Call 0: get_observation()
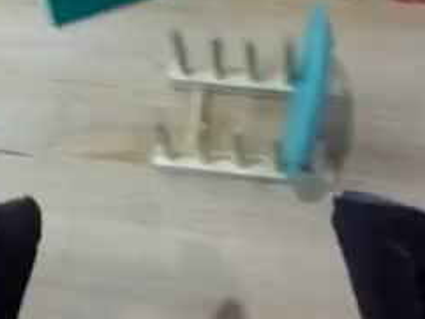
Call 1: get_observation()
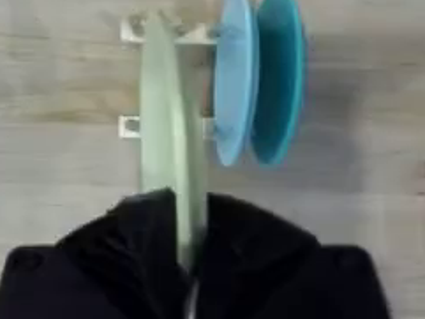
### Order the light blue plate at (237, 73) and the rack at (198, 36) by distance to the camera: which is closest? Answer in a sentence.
That's the light blue plate.

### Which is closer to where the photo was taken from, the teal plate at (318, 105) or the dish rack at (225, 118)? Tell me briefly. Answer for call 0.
Closer: the teal plate

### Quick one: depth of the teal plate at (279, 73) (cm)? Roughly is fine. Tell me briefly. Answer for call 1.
Roughly 38 centimeters from the viewpoint.

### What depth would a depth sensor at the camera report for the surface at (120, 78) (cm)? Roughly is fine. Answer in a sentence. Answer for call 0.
It's roughly 50 centimeters from the lens.

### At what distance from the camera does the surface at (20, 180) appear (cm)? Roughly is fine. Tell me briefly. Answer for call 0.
Approximately 48 centimeters.

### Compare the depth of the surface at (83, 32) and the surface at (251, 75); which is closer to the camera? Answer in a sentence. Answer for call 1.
The surface at (251, 75) is nearer.

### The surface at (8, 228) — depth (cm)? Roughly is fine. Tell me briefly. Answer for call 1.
Somewhere near 47 centimeters.

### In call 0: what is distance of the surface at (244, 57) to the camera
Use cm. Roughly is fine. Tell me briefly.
Around 50 centimeters.

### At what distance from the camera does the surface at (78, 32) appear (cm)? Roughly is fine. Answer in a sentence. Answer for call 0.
I'd say 52 centimeters.

